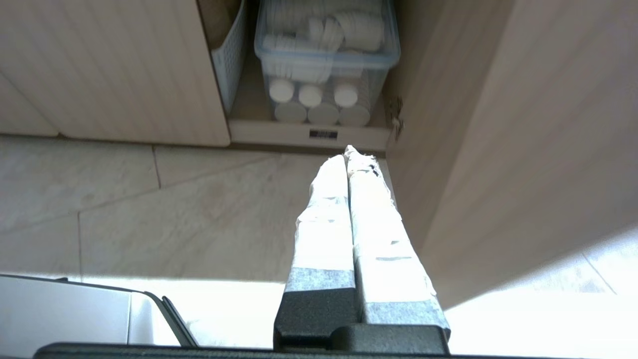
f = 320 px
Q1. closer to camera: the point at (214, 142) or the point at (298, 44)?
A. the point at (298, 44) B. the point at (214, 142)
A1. A.

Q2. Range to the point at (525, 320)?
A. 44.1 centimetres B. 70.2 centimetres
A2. B.

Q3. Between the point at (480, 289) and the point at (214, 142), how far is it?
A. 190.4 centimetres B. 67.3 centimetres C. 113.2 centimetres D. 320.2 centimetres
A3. B.

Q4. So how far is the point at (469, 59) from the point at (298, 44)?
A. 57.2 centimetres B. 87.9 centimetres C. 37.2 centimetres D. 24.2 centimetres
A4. C.

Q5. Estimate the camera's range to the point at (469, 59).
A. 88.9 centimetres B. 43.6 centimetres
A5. B.

